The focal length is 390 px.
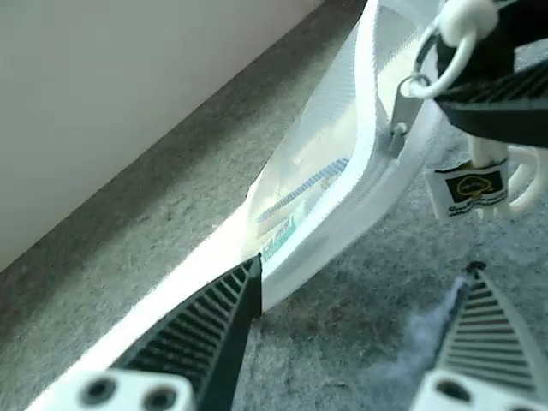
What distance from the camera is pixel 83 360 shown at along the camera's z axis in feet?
1.05

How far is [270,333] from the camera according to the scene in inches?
10.68

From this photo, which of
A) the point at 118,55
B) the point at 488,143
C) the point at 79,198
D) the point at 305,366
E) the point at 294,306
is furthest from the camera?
the point at 79,198

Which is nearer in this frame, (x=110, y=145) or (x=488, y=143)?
(x=488, y=143)

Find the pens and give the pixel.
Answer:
(301, 188)

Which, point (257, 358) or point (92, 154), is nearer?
point (257, 358)

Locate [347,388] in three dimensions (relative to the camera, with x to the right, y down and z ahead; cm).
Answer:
(4.3, 10.9, 23.1)

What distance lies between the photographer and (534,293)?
0.735ft

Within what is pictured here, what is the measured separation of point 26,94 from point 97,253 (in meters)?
0.18

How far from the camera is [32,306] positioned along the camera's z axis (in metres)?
0.39

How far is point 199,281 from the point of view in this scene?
1.072ft

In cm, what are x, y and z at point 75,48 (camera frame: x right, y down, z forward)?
(-20.7, -16.3, 40.4)

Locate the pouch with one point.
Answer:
(342,171)

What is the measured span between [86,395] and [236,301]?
0.05 meters

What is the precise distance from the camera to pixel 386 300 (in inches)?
10.04

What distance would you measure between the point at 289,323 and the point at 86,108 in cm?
33.6

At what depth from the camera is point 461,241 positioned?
260 millimetres

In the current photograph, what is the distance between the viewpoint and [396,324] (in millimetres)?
242

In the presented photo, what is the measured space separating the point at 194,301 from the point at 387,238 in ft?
0.67
